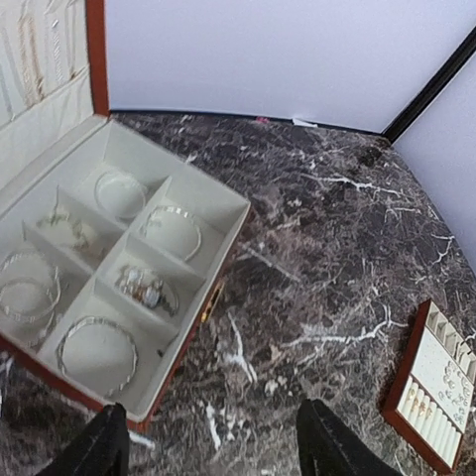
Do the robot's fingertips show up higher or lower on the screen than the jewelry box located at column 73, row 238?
lower
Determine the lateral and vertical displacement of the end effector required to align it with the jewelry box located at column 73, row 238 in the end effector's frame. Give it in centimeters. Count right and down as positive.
(-12.7, 3.4)
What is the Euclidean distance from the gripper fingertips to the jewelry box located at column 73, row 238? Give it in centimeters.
24.9
